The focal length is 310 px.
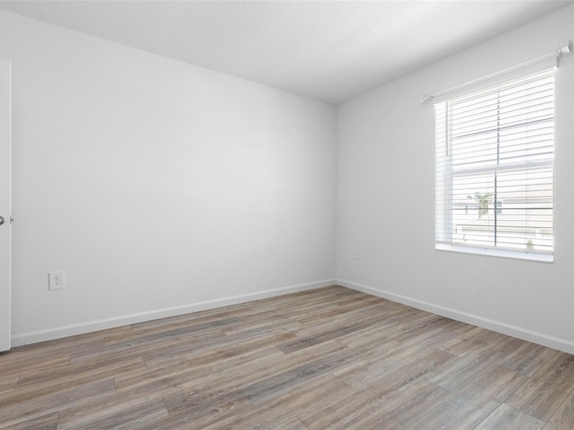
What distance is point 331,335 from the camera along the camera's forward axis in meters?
2.46

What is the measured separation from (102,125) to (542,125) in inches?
137

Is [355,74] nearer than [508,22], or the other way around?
[508,22]

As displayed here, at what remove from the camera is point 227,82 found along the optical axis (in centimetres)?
324

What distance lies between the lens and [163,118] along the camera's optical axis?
9.32 feet

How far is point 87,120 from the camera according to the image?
8.23 feet

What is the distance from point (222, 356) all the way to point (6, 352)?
152cm

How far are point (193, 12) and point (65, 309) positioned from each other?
248cm

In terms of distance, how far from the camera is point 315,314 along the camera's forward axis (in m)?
2.97

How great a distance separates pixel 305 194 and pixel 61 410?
3000mm

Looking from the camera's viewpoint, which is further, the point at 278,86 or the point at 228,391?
the point at 278,86

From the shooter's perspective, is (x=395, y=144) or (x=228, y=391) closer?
(x=228, y=391)

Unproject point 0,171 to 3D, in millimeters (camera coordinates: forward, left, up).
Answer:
(2101, 1969, 302)

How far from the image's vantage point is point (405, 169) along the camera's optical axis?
3.27 m

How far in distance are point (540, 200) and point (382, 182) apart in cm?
146

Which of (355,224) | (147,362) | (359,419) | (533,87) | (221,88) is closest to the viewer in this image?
(359,419)

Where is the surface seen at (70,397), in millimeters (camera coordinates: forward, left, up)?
(1634, 1158, -974)

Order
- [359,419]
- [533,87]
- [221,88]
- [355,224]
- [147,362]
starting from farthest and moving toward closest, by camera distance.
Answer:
1. [355,224]
2. [221,88]
3. [533,87]
4. [147,362]
5. [359,419]

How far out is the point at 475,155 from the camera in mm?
2760

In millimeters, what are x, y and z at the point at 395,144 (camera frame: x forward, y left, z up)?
(3365, -1190, 770)

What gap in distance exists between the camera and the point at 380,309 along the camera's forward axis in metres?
3.10

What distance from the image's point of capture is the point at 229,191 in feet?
10.7

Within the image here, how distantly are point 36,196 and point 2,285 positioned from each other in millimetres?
667
